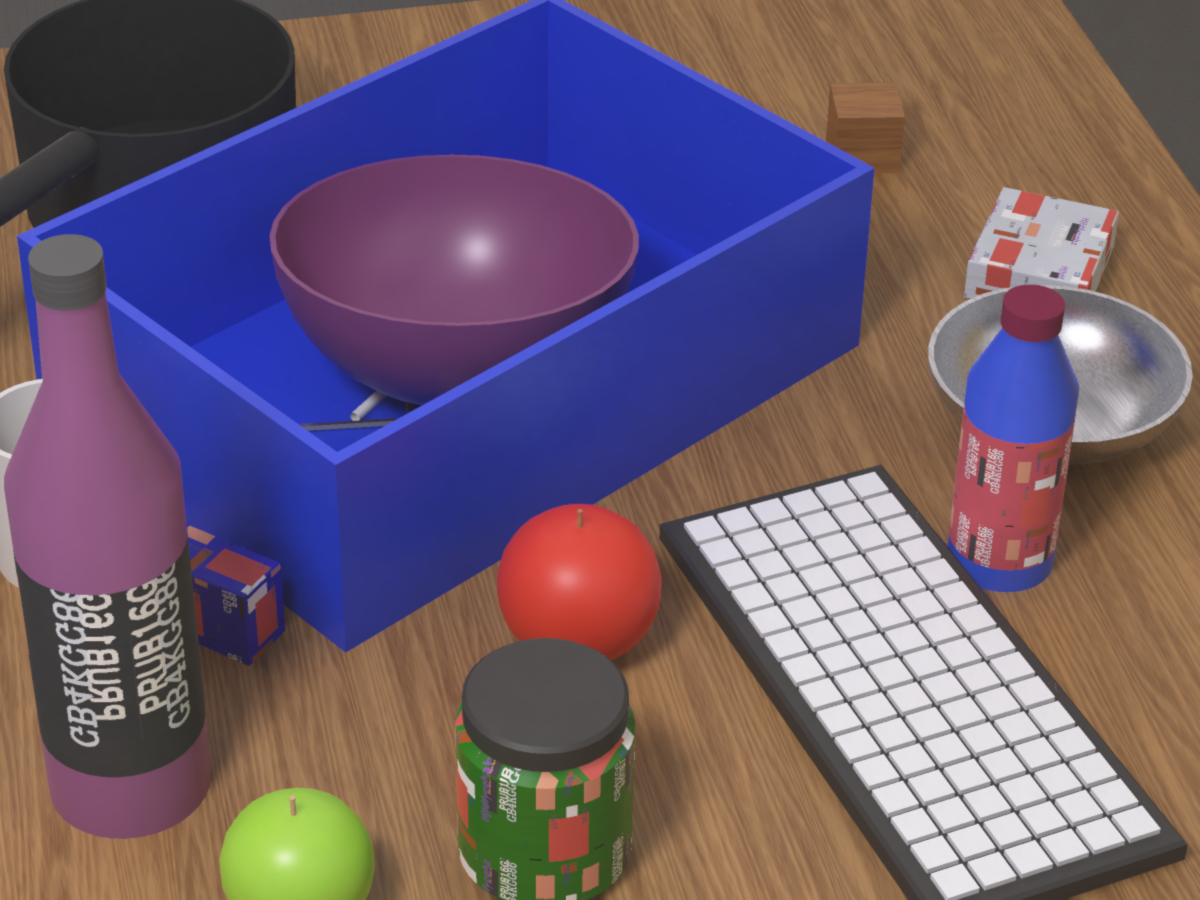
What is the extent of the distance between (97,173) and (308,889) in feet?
1.821

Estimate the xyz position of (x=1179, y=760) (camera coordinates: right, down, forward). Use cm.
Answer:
(27.8, 14.9, 137.2)

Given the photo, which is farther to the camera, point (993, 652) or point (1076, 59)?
point (1076, 59)

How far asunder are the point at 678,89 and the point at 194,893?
22.87 inches

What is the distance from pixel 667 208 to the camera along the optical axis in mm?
1697

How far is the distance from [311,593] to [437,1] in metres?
2.449

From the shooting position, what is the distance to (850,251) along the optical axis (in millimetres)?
1579

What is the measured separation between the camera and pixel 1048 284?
5.391ft

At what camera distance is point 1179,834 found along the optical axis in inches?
51.86

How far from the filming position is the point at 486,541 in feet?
4.803

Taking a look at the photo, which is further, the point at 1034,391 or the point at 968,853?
the point at 1034,391

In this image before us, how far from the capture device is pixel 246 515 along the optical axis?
1439 millimetres

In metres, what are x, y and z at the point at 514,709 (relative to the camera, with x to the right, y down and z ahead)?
(-0.037, 0.113, 1.247)

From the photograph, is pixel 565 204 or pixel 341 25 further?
pixel 341 25

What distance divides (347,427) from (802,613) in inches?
11.33

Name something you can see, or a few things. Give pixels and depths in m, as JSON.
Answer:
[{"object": "pot", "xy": [134, 92], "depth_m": 1.786}, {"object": "cube", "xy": [867, 123], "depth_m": 1.749}]

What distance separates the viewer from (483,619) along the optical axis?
1.444m

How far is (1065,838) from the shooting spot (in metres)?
1.308
